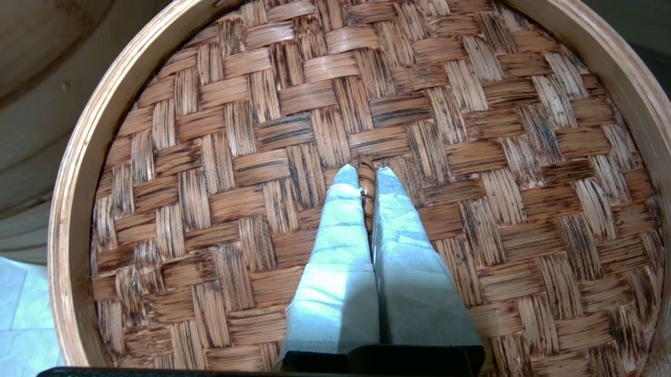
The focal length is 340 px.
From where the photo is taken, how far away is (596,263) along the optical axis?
0.139m

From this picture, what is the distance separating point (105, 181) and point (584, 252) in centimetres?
21.1

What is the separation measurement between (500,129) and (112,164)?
0.580 ft

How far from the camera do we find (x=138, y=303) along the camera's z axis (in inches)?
5.60

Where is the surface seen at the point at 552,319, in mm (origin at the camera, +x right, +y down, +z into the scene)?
(85, 50, 134)

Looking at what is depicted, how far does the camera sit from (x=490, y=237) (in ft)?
0.465

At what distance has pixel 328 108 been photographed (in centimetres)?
15.7

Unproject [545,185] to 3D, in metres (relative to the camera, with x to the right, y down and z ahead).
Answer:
(0.089, -0.003, 0.145)

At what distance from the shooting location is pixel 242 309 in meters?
0.140

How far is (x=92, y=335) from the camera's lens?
0.137 m

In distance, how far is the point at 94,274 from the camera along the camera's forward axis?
0.146 m

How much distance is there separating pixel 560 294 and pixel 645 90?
90mm

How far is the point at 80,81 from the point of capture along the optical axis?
17.8 cm

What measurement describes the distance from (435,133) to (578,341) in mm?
100

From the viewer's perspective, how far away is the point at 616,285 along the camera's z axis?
0.137 m

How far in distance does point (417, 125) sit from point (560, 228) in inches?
2.90

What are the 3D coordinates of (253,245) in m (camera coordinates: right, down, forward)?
(-0.035, 0.022, 0.145)

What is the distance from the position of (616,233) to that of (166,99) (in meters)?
0.209
